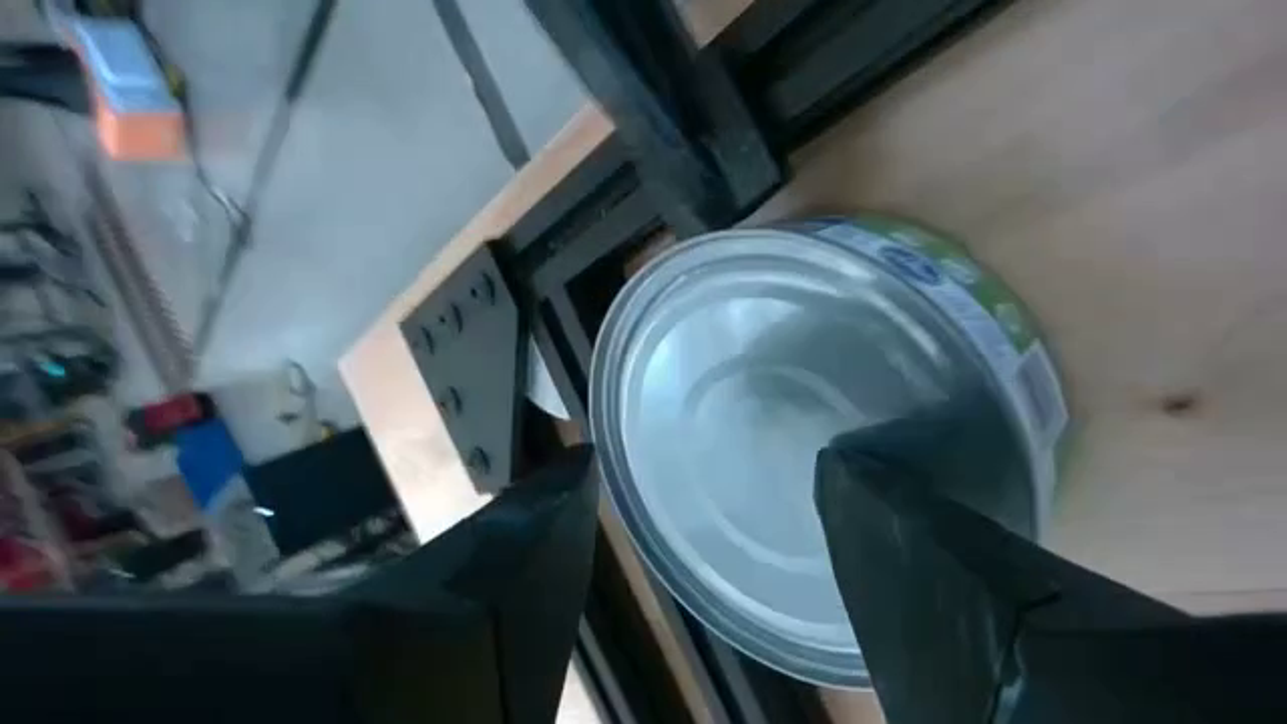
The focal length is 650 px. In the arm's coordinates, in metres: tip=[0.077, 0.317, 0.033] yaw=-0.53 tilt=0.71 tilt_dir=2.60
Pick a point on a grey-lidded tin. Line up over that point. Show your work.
Grey-lidded tin: pixel (805, 383)
Where the gripper would land: (754, 454)
Gap right in the picture ≈ 0.008 m
Gap up in the picture ≈ 0.015 m
Picture right, in the arm's axes = (cos(yaw), sin(yaw)) = (cos(-0.53), sin(-0.53)) = (0.863, -0.506)
Picture up, in the arm's axes = (-sin(yaw), cos(yaw)) = (0.506, 0.863)
Move = gap right × picture right + gap up × picture up = 0.008 × (0.863, -0.506) + 0.015 × (0.506, 0.863) = (0.014, 0.009) m
Goal = tip + move = (0.077, 0.317) + (0.014, 0.009) = (0.091, 0.326) m
Distance to move = √(0.014² + 0.009²) = 0.017 m
Already lined up (within 0.02 m)? 0.017 < 0.02, so yes
